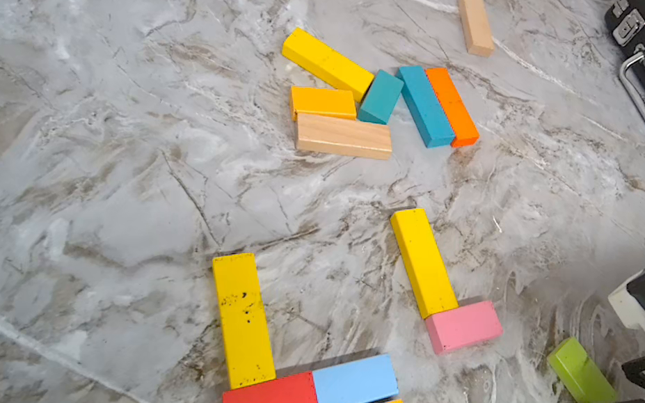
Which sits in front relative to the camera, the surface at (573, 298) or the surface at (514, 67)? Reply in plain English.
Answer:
Closer: the surface at (573, 298)
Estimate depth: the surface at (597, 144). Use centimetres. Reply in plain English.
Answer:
Roughly 53.0 cm from the viewpoint.
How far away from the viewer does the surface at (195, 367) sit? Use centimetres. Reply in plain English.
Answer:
Somewhere near 32.9 cm.
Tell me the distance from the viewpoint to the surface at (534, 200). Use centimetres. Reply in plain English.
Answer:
Looks like 46.7 cm.
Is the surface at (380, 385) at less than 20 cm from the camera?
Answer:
No.
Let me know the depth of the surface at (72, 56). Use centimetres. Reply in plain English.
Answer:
Close to 42.8 cm.
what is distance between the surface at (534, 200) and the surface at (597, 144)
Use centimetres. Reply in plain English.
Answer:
roughly 14.2 cm
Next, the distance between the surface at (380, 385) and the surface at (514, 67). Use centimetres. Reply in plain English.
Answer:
approx 41.2 cm
